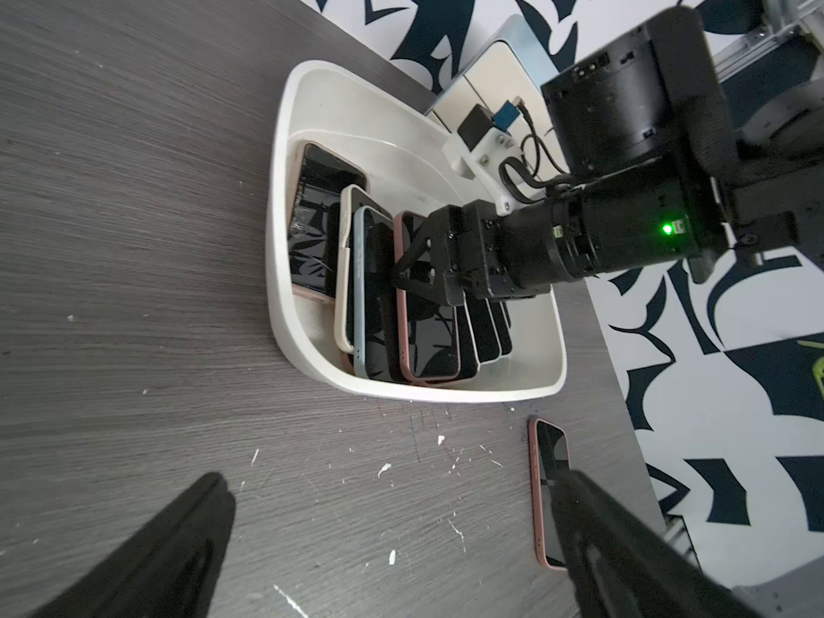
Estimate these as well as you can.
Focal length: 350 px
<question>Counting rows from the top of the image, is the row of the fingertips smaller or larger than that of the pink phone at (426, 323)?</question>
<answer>Larger.</answer>
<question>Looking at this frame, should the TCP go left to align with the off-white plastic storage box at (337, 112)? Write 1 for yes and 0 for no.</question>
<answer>1</answer>
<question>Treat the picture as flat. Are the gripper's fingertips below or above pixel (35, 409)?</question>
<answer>Below.</answer>
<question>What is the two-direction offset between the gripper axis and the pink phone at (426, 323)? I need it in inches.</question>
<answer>Right by 1.5 in, down by 3.1 in.</answer>
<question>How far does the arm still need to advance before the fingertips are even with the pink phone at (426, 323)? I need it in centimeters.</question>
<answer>21.7 cm.</answer>
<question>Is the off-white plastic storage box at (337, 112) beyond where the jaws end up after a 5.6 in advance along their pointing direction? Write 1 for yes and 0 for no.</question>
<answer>1</answer>
